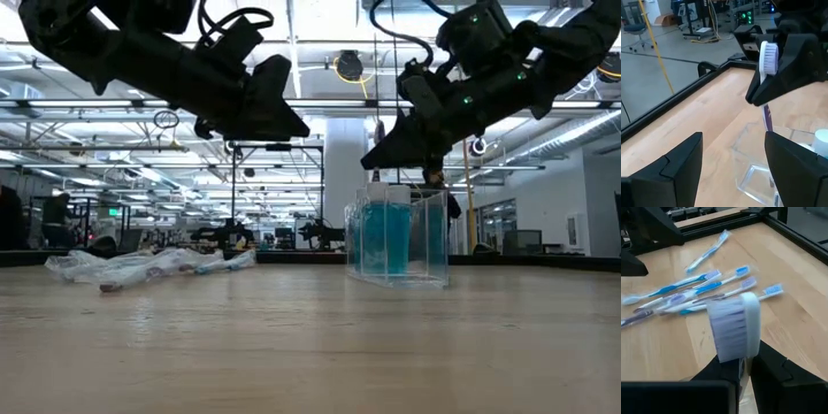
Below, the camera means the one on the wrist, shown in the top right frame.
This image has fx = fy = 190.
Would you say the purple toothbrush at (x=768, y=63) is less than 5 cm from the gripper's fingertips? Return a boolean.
False
